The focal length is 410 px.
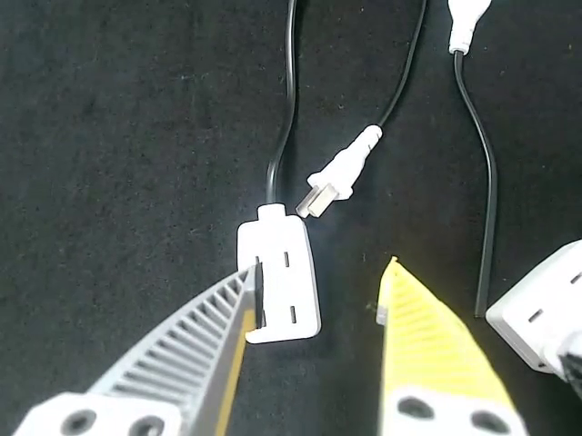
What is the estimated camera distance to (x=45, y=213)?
20.3cm

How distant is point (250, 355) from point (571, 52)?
20.6 cm

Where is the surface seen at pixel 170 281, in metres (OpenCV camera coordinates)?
(-0.050, 0.031, 0.186)

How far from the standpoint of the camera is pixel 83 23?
0.761 ft

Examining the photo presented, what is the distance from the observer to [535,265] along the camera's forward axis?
0.568ft

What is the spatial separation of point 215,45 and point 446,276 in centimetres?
16.1

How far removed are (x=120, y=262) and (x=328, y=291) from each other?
9.6 centimetres

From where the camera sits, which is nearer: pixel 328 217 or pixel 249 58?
pixel 328 217

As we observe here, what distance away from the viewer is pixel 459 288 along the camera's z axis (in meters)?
0.173

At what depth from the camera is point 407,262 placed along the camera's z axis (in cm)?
17.8

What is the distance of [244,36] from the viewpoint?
0.218 m

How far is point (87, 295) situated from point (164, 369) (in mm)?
122

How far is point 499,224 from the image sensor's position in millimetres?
179

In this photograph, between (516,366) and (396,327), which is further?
(516,366)

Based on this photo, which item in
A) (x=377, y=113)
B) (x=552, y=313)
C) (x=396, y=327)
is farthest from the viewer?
(x=377, y=113)

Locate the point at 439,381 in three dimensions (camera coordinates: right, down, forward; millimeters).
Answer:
(31, 34, 82)

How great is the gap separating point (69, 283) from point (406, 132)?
172 millimetres

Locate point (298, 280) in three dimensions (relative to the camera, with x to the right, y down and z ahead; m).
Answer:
(0.007, 0.026, 0.160)

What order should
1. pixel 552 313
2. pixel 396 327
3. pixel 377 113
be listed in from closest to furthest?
pixel 396 327
pixel 552 313
pixel 377 113

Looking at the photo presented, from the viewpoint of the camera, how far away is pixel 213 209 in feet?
0.635

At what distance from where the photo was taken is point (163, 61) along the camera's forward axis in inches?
8.62

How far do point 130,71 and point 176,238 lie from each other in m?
0.096

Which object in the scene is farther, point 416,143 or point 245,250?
point 416,143
